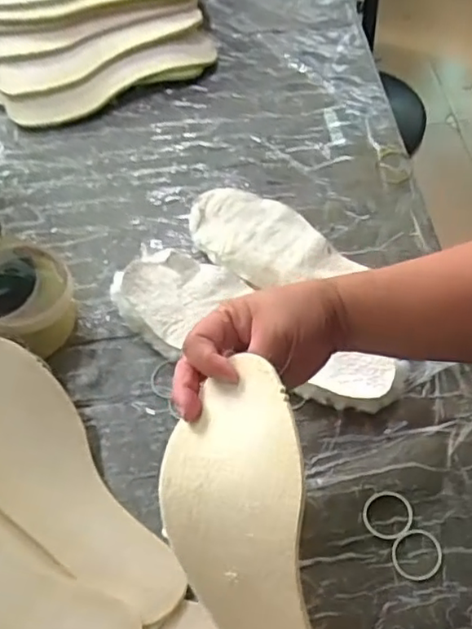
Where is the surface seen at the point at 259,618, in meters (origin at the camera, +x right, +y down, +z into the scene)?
(0.015, 0.194, 0.362)

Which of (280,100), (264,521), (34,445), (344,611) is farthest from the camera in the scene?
(280,100)

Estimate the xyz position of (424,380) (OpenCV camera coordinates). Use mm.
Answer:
(179, 65, 549)

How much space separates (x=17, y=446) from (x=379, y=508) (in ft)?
1.006

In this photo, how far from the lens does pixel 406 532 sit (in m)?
0.483

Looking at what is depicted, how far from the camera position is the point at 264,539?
35.4 cm

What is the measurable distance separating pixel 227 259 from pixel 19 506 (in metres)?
0.298

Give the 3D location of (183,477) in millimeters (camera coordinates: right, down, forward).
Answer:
(-31, 106, 383)

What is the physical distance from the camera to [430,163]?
1741 mm

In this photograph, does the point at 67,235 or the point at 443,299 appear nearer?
the point at 443,299

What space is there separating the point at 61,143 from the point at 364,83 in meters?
0.371

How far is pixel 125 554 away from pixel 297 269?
31.7cm

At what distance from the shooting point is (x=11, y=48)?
808 mm

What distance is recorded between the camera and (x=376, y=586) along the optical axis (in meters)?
0.464

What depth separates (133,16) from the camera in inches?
32.47

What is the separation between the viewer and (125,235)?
69.3cm

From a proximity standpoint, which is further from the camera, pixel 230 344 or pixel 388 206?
pixel 388 206

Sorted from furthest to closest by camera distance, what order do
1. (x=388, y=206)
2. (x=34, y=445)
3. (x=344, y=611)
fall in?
(x=388, y=206) → (x=34, y=445) → (x=344, y=611)

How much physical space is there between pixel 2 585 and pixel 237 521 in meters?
0.209

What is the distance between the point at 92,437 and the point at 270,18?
0.604 m

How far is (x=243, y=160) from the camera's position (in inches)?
28.90

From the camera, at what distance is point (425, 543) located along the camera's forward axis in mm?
476

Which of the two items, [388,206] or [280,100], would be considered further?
[280,100]
